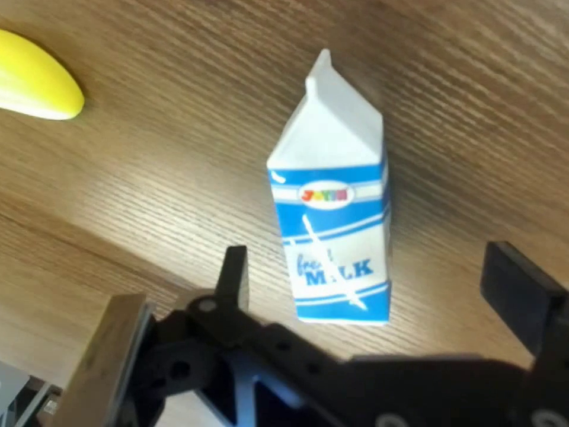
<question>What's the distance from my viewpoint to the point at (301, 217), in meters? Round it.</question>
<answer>0.16 m</answer>
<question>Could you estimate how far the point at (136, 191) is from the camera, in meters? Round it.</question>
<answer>0.22 m</answer>
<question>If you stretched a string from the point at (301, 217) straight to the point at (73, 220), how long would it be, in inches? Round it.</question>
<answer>6 in</answer>
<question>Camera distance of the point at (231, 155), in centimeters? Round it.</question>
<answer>20 cm</answer>
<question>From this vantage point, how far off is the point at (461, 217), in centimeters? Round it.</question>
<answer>19 cm</answer>
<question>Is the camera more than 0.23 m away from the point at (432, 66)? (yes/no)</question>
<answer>no</answer>
